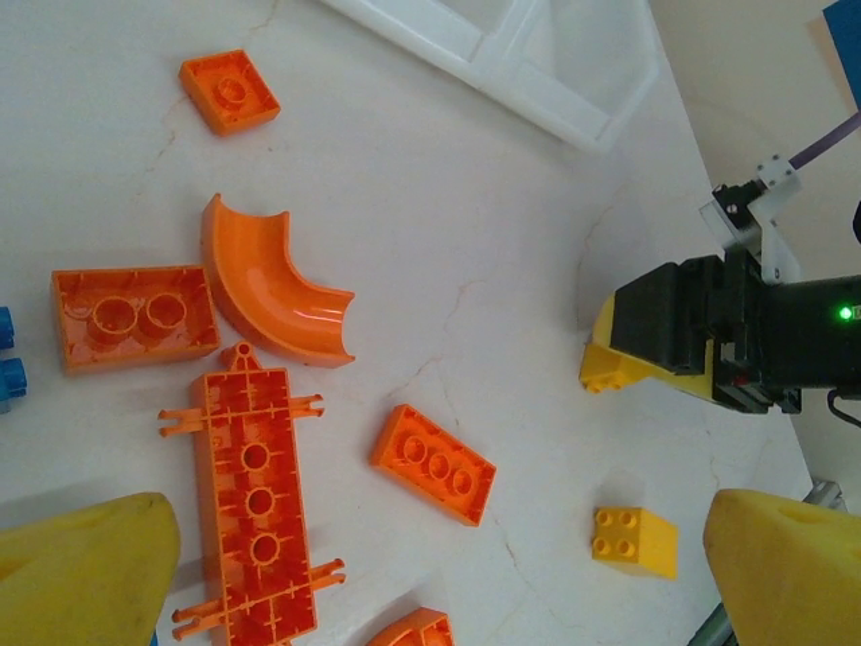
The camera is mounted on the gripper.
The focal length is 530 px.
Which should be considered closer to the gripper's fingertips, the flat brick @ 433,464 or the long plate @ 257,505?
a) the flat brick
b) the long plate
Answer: b)
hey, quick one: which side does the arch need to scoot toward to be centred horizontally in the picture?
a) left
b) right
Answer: b)
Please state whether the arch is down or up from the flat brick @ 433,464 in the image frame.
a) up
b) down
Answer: a)
